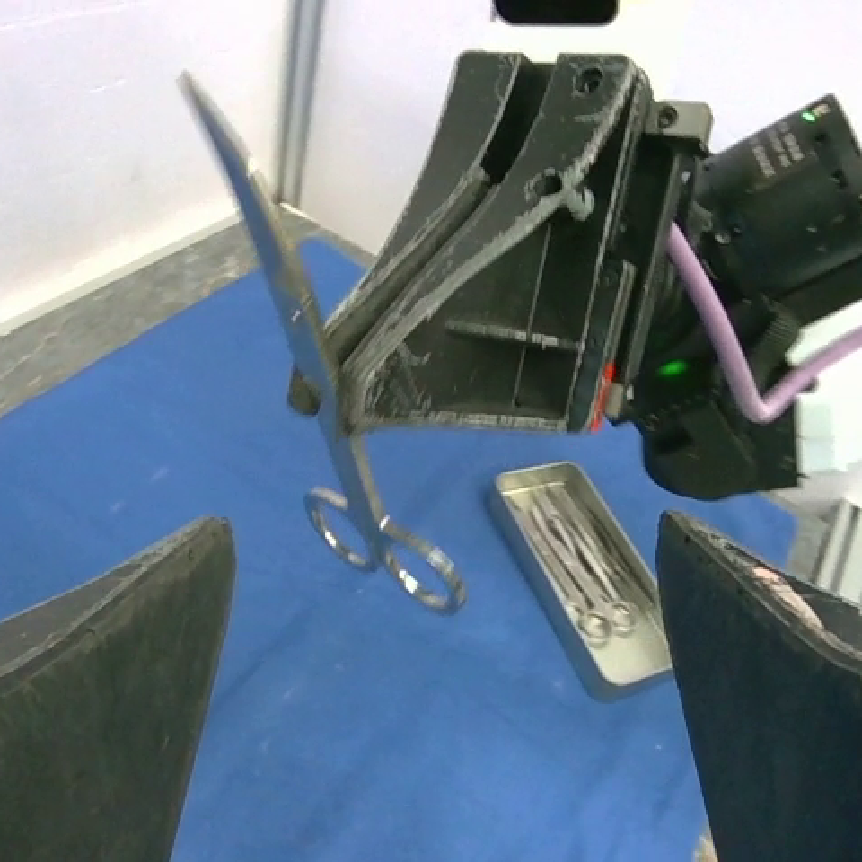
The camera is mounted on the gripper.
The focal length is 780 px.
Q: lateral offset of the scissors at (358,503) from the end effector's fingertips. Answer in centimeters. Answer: Roughly 2.1 centimeters left for the scissors at (358,503).
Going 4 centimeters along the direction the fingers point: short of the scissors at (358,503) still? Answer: No
